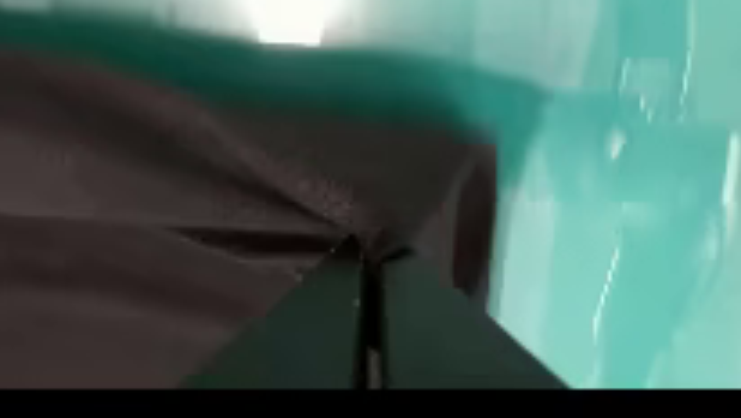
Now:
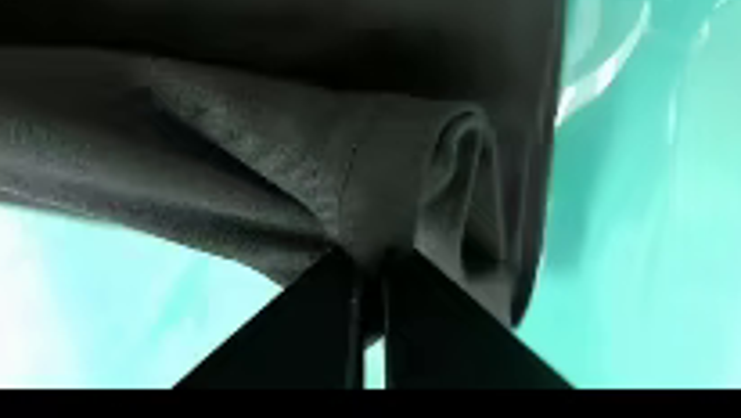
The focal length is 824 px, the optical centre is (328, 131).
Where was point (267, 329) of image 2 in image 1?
on the gripper
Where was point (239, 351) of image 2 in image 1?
on the gripper
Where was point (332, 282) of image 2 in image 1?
on the gripper
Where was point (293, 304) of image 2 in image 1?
on the gripper
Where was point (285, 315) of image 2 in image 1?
on the gripper
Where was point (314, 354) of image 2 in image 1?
on the gripper
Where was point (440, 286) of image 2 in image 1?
on the gripper
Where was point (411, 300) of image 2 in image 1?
on the gripper
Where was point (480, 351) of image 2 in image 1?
on the gripper
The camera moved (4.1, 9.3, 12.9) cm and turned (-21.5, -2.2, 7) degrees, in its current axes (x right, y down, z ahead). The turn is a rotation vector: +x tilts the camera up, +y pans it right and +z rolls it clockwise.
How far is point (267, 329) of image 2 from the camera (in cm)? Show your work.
Same point in image 1: it moves with the camera, so can't triangulate
Depth by eye ≈ 12.0 cm
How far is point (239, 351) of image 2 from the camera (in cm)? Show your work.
Same point in image 1: it moves with the camera, so can't triangulate
Depth by eye ≈ 11.2 cm
